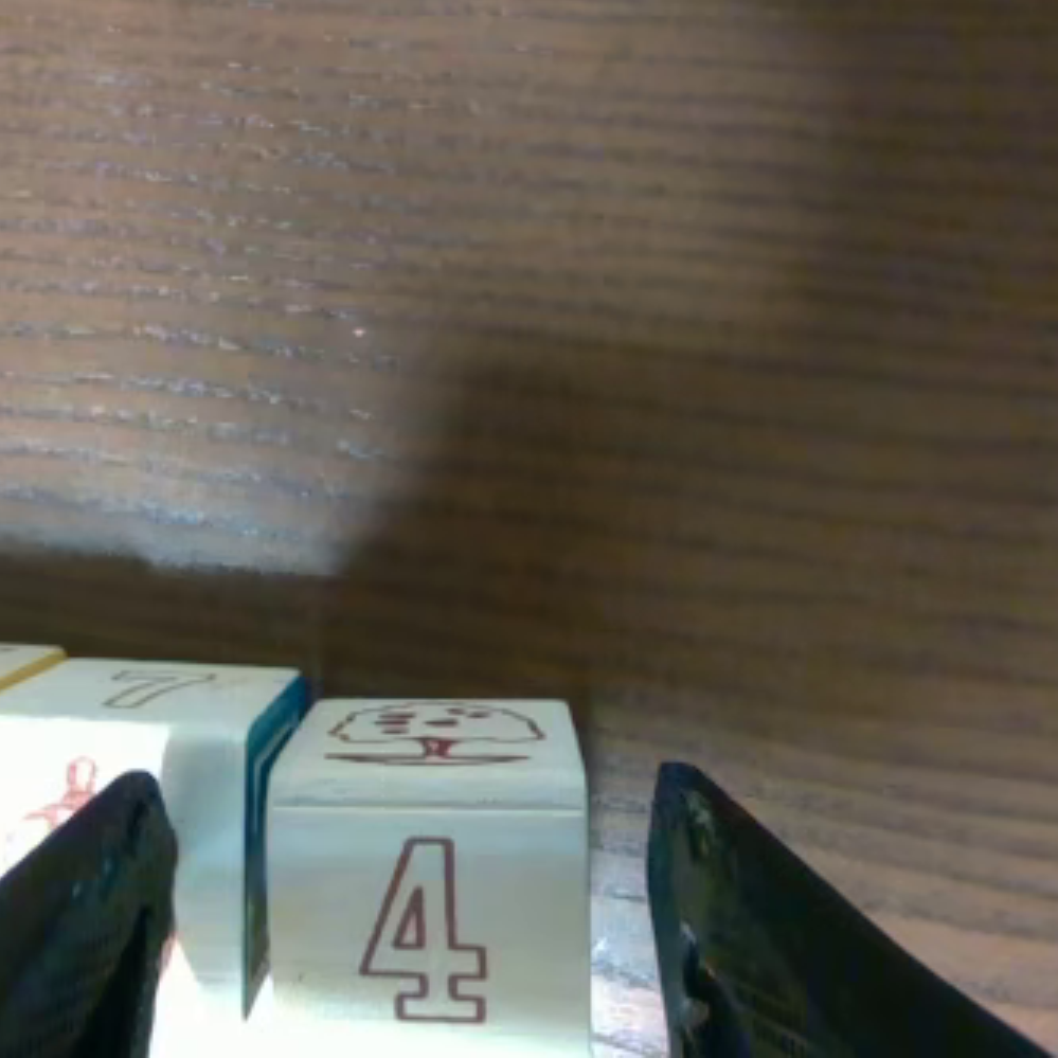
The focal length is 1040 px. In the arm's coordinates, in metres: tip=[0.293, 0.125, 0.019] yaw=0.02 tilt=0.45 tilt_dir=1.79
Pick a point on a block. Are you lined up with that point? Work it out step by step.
Block: at (424, 805)
Going straight down, the gripper lands at: (388, 860)
Offset right in the picture ≈ 0.003 m
Offset up in the picture ≈ 0.005 m
Picture right, in the arm's axes = (cos(yaw), sin(yaw)) = (cos(0.02), sin(0.02)) = (1.000, 0.020)
Picture up, in the arm's axes = (-sin(yaw), cos(yaw)) = (-0.020, 1.000)
Move = offset right × picture right + offset up × picture up = 0.003 × (1.000, 0.020) + 0.005 × (-0.020, 1.000) = (0.003, 0.005) m
Goal = tip + move = (0.293, 0.125) + (0.003, 0.005) = (0.296, 0.130) m
Length of the move = √(0.003² + 0.005²) = 0.006 m
Lined up (within 0.02 m)? 0.006 < 0.02, so yes
